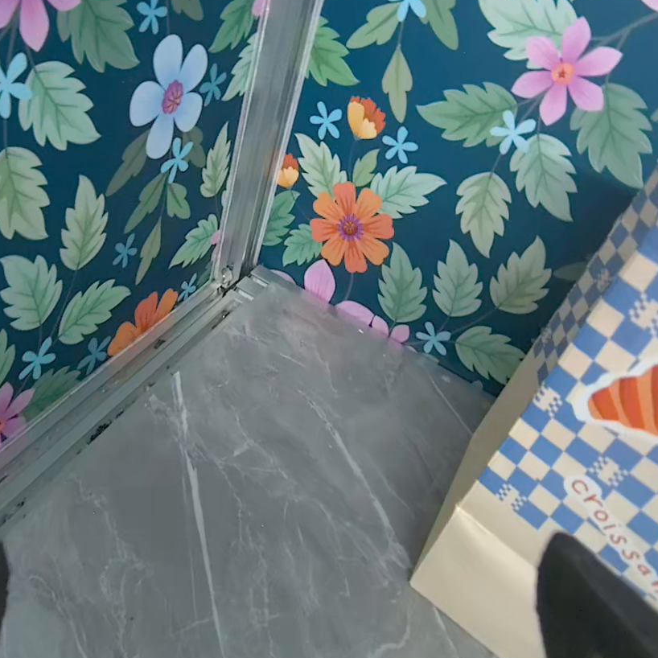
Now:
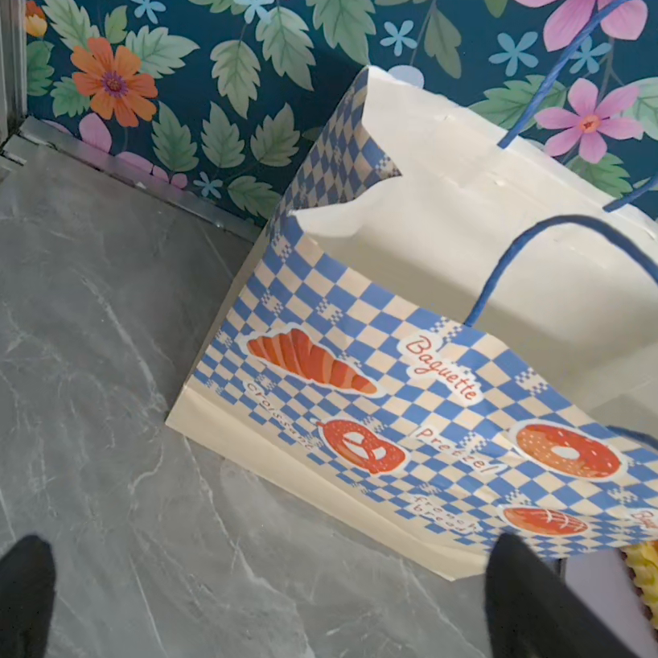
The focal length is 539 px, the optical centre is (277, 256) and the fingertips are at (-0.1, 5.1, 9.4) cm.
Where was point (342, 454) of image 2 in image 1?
out of view
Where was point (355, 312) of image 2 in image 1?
out of view
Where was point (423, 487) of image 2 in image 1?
out of view
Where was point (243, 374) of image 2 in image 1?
[568, 463]
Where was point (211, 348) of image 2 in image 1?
[518, 431]
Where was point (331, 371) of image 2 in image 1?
out of view
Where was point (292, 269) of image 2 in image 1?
out of view
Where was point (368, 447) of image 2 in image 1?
out of view
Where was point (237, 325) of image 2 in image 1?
[577, 370]
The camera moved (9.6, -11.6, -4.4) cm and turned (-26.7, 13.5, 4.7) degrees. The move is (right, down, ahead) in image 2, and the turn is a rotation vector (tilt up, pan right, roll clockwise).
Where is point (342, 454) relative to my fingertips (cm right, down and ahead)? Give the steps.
In image 1: out of view, so can't triangulate
Depth by eye ≈ 34.4 cm
Right of the camera ≈ 4.2 cm
Down from the camera ≈ 11.8 cm
From the fingertips = (right, down, depth) - fingertips = (4.2, 11.8, 34.4) - (-0.1, 5.1, 9.4) = (4.3, 6.7, 25.0) cm
Between the fingers? no
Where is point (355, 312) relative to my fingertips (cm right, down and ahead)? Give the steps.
In image 1: out of view, so can't triangulate
Depth by eye ≈ 24.8 cm
Right of the camera ≈ 3.6 cm
Down from the camera ≈ 2.4 cm
From the fingertips = (right, down, depth) - fingertips = (3.6, 2.4, 24.8) - (-0.1, 5.1, 9.4) = (3.7, -2.7, 15.4) cm
Between the fingers? no
